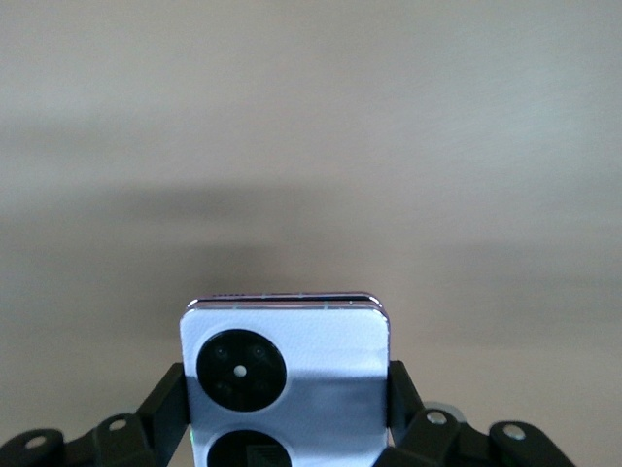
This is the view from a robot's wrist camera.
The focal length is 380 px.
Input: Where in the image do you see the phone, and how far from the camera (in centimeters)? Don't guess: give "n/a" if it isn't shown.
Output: column 285, row 376, 12.6cm
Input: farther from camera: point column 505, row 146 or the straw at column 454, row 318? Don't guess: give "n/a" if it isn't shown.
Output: n/a
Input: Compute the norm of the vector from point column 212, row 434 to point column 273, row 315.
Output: roughly 5.0cm
